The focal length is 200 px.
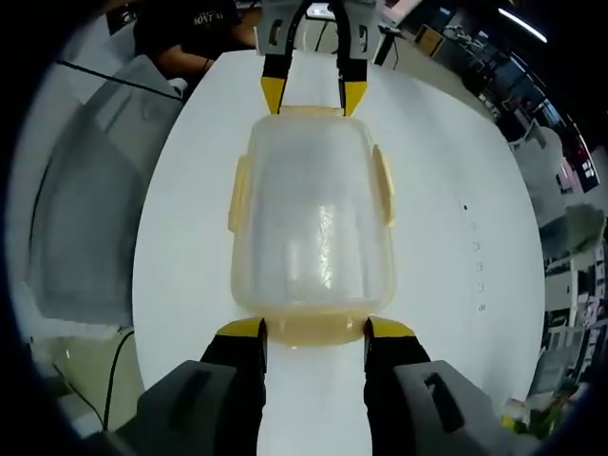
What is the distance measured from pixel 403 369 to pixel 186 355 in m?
0.261

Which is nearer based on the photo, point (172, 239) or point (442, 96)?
point (172, 239)

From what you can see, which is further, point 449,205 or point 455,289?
point 449,205

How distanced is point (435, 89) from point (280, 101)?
684 mm

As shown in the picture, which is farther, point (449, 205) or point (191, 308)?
point (449, 205)

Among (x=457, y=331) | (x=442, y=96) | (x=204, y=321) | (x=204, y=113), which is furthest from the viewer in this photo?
(x=442, y=96)

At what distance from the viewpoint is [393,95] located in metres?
0.394

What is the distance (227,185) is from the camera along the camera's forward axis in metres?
0.260

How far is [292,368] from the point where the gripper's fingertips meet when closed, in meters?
0.144

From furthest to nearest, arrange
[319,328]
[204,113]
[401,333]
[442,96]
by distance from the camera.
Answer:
[442,96] → [204,113] → [319,328] → [401,333]

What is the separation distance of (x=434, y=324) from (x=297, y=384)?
0.723 feet

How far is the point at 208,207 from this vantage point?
0.248 m

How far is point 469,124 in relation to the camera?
45.2cm

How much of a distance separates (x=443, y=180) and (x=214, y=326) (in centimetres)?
45.9

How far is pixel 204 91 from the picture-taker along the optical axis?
312mm

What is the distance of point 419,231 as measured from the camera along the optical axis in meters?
0.287

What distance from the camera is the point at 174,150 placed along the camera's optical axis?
0.863ft

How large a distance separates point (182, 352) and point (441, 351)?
38.7 centimetres

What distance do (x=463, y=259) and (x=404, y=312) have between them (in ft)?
0.533

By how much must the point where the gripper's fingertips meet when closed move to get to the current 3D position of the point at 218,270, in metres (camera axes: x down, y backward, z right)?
(-0.007, -0.100, -0.127)

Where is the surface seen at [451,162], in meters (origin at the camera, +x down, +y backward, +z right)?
(-0.155, -0.355, 0.316)

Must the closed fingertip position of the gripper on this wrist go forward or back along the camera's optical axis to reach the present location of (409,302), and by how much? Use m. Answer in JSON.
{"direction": "forward", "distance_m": 0.124}

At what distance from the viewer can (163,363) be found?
0.174 m

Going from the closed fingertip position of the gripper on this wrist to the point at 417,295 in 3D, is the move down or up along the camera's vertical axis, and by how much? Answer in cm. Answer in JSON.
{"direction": "down", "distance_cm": 4.0}

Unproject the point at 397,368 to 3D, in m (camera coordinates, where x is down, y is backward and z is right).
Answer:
(0.051, -0.057, 0.032)

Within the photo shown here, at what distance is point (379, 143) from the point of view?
1.067ft

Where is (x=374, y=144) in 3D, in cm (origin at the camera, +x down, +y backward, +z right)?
(-15.4, -32.2, 11.2)
